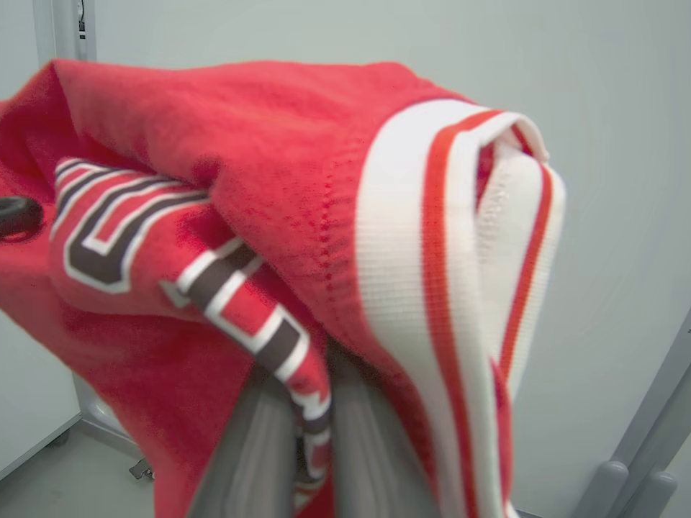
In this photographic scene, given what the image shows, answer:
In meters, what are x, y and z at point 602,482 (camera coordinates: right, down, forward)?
(0.402, 0.351, 0.583)

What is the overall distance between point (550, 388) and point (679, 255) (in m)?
0.25

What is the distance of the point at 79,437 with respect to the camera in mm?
687

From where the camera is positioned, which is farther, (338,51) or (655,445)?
(655,445)

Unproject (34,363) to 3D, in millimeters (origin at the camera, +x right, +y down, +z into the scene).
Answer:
(-531, 181, 529)

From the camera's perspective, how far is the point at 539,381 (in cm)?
57.1

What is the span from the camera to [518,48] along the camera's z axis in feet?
1.45

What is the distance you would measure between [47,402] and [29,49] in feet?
1.93

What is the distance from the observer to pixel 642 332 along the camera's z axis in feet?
1.71

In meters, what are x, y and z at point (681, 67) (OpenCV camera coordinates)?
(0.379, -0.216, 0.419)

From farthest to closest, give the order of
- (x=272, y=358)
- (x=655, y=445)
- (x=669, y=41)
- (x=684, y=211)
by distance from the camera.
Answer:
(x=655, y=445) → (x=684, y=211) → (x=669, y=41) → (x=272, y=358)

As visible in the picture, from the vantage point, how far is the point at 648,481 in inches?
22.49

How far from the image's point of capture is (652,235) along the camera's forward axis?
1.590 feet

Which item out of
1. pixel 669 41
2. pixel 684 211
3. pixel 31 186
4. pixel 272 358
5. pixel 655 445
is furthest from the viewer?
pixel 655 445

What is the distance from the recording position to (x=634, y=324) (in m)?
0.52

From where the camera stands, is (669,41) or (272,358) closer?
(272,358)

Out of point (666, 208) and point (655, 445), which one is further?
point (655, 445)

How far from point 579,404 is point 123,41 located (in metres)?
0.91

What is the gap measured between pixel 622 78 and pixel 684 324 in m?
0.34

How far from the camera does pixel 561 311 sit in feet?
1.75

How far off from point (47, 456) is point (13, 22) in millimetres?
779

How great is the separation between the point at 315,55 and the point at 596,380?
620mm

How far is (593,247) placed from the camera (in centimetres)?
50.2
